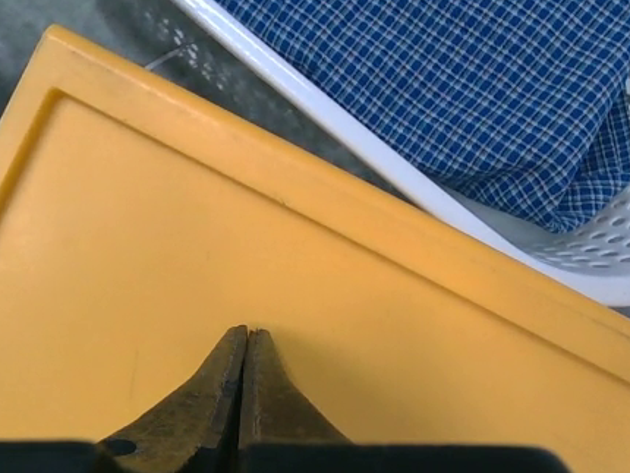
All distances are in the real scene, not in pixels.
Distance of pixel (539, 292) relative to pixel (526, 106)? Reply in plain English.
From pixel (526, 106) to pixel (539, 292) it is 10.9 cm.

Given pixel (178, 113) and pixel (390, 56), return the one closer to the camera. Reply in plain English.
Out of pixel (178, 113) and pixel (390, 56), closest to the camera is pixel (178, 113).

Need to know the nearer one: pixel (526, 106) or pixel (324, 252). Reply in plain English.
Checking pixel (526, 106) against pixel (324, 252), the one with less depth is pixel (324, 252).

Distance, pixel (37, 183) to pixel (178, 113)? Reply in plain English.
Pixel (37, 183) and pixel (178, 113) are 4.0 cm apart.

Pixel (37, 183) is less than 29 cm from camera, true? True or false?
True.

